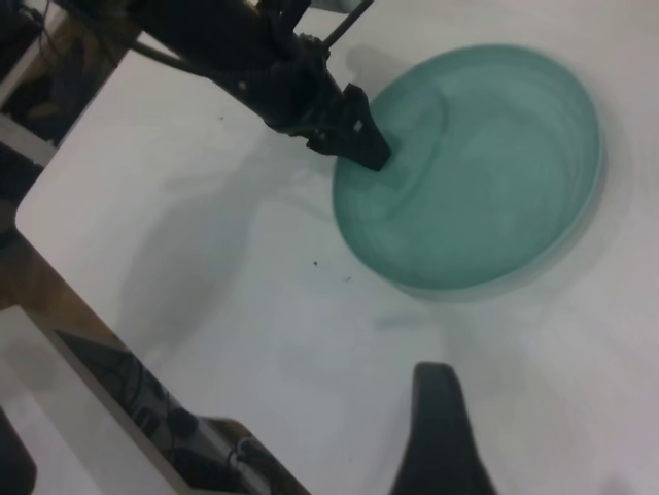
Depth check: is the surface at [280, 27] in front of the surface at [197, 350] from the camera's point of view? Yes
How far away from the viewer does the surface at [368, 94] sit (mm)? Depth: 546 mm.
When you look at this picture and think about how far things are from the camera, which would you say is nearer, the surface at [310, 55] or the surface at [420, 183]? Closer: the surface at [310, 55]
